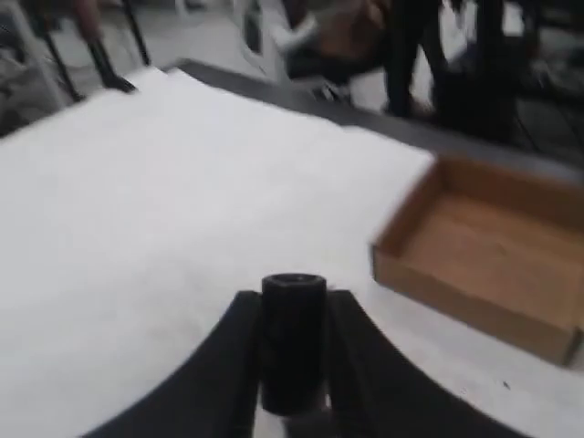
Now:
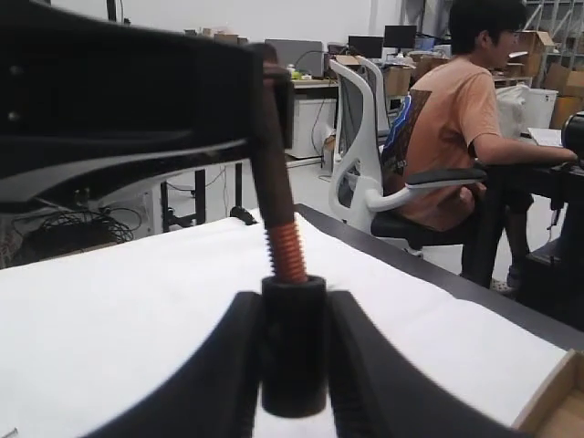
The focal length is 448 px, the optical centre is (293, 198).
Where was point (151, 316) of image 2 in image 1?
[24, 213]
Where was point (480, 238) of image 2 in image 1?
[394, 57]
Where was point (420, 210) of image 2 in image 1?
[330, 40]
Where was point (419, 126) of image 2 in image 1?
out of view
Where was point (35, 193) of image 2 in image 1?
moved
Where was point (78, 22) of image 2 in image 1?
moved
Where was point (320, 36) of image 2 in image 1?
out of view
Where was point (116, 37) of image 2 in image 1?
moved
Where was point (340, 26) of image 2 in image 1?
out of view
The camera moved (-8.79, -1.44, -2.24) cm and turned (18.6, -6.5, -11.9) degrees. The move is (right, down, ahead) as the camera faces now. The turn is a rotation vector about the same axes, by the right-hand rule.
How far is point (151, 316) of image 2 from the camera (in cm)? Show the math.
Match in image 1: (24, 213)
Lens distortion: small
Corrected for the turn = (24, 213) rotated by (-18.6, 6.5, 11.9) degrees = (67, 307)
Shift in x = 67 - 151 = -84 px
Pixels from centre = 67 - 293 = -226 px
Depth = (focal length * move right - pixels from centre * move ahead) / shift = (448 * (-8.79) - (-226) * (-2.24)) / (-84) = (-3937.92 - 506.24) / (-84) = -4444.16 / (-84) = 52.9 cm
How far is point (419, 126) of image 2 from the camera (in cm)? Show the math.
Match in image 1: out of view, so can't triangulate
Estimated depth: about 154.4 cm
